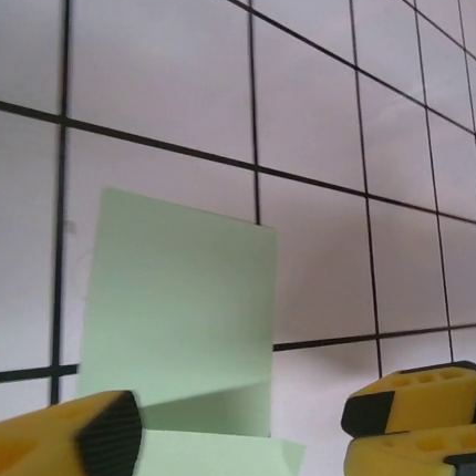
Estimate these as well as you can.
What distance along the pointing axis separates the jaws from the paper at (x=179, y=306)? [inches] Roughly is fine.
approximately 4 inches
